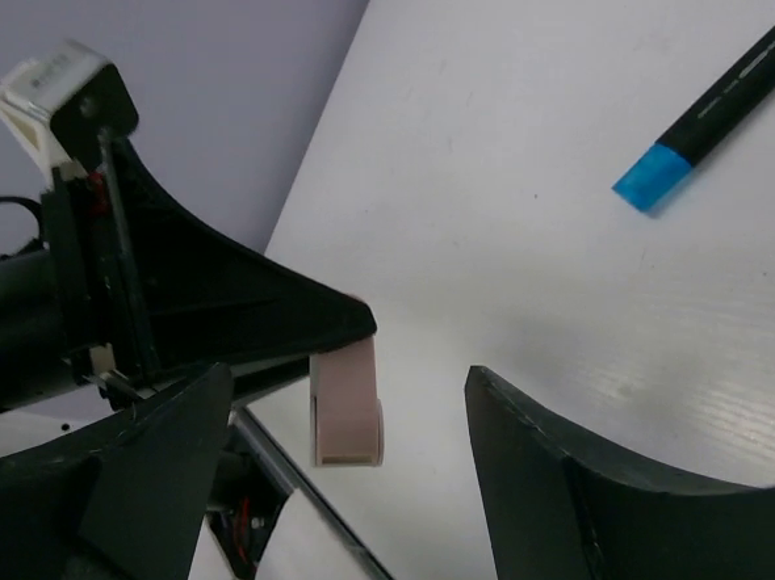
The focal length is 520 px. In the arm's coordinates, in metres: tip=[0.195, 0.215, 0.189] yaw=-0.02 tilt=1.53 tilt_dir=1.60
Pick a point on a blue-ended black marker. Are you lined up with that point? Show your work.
Blue-ended black marker: pixel (744, 85)
Spot straight below the gripper: (660, 489)
Offset right in the picture ≈ 0.111 m
Offset up in the picture ≈ 0.165 m
Picture right, in the arm's axes = (cos(yaw), sin(yaw)) = (cos(-0.02), sin(-0.02)) = (1.000, -0.020)
Picture up, in the arm's axes = (-sin(yaw), cos(yaw)) = (0.020, 1.000)
Move = offset right × picture right + offset up × picture up = 0.111 × (1.000, -0.020) + 0.165 × (0.020, 1.000) = (0.114, 0.163) m
New position = tip + move = (0.195, 0.215) + (0.114, 0.163) = (0.309, 0.378) m
Distance to move = √(0.114² + 0.163²) = 0.199 m
Lined up (within 0.02 m)? 0.199 ≥ 0.02, so no
